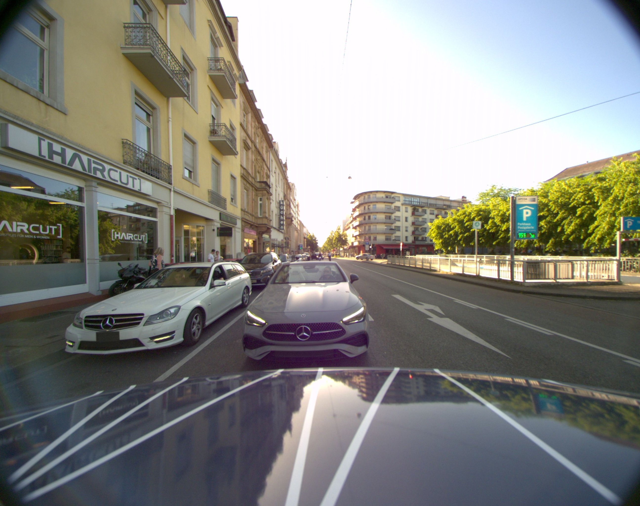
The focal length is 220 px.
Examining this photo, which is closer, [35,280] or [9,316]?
[9,316]

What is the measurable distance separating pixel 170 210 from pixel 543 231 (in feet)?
91.2

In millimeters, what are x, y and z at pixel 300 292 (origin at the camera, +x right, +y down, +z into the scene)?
(-374, 677, 4099)

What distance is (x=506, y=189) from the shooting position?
43.4m

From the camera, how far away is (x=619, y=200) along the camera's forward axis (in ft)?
44.7

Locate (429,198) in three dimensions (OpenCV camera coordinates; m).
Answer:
(32.76, -17.29, 68.29)

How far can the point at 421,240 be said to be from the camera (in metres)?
65.3

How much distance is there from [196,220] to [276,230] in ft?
68.5

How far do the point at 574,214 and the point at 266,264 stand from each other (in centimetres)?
2354

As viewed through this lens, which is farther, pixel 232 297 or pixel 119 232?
pixel 119 232

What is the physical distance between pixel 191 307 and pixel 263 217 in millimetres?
20533

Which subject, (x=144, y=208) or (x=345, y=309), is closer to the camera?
(x=345, y=309)

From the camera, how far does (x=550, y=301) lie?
7792 millimetres

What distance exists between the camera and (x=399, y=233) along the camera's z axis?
63529 mm

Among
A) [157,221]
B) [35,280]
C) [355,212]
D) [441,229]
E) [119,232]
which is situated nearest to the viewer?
[35,280]

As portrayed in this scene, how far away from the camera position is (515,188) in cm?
4253

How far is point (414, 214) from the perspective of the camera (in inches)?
2563

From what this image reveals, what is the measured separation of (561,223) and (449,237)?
13251mm

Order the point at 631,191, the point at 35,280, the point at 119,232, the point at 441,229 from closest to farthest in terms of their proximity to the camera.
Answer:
the point at 35,280, the point at 119,232, the point at 631,191, the point at 441,229

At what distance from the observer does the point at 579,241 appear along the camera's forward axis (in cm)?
1777

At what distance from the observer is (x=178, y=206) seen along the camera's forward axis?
10.7m

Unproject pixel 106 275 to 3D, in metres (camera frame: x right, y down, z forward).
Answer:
(-6.99, 0.64, 7.31)

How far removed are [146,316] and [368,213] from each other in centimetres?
6179
